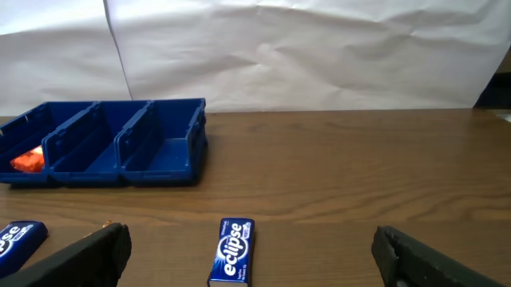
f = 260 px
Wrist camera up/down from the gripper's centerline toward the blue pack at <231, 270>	down
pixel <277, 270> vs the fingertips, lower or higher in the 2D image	lower
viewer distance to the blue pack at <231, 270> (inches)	9.7
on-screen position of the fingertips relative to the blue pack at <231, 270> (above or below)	above
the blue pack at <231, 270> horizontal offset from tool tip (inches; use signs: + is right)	-0.9
